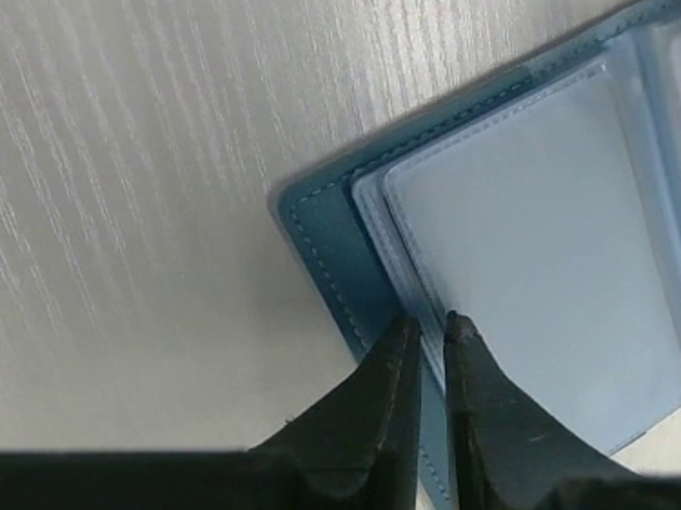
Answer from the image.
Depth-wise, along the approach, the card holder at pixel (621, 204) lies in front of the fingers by 0.028 meters.
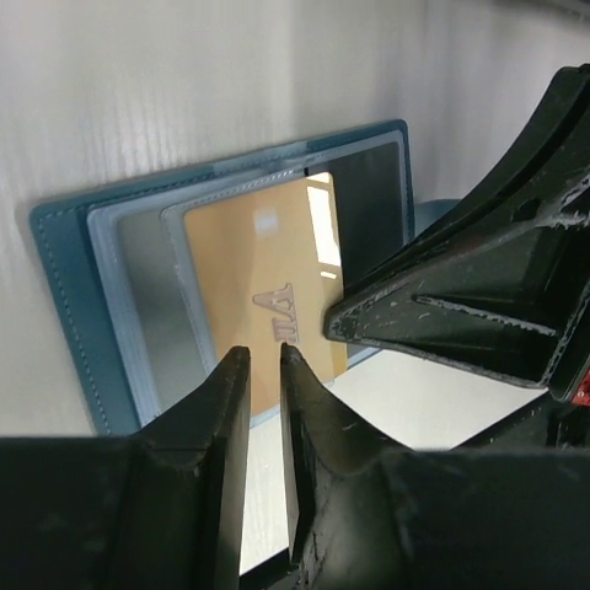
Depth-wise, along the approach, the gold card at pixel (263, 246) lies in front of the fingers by 0.043 meters.
